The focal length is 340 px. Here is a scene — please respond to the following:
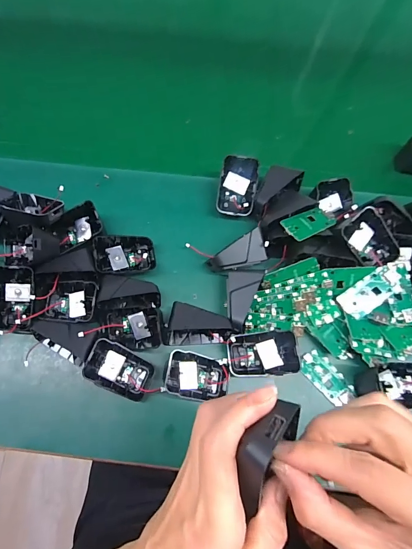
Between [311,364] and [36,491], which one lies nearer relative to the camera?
[311,364]

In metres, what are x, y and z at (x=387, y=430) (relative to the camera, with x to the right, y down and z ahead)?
(0.081, 0.073, 0.167)

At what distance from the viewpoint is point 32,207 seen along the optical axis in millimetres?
383

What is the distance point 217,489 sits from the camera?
0.523 feet

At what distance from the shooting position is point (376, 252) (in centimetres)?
42.2

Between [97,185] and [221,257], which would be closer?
[221,257]

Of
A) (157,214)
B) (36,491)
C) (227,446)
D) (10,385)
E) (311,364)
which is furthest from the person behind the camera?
(36,491)

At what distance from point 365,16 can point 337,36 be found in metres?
0.063

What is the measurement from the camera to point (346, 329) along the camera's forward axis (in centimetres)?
39.6

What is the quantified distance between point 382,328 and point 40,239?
1.256 feet

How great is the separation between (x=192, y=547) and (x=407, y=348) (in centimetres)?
31.8

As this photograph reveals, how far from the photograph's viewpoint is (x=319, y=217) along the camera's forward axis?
1.354 ft

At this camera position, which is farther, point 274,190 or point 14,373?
point 274,190

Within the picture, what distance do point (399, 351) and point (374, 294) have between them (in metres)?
0.064

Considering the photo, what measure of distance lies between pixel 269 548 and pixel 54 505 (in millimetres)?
1074

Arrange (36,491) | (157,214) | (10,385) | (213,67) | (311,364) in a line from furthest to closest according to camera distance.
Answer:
(36,491), (213,67), (157,214), (311,364), (10,385)

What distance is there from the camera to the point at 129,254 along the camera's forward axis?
0.389m

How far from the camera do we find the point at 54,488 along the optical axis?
94.1cm

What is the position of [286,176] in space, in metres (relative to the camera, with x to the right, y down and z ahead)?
(0.088, -0.113, 0.425)

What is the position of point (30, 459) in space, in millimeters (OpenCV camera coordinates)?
(-548, 575, 933)

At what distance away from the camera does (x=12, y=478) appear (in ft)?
2.988

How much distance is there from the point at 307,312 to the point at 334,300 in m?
0.031

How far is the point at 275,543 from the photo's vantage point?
0.564 ft
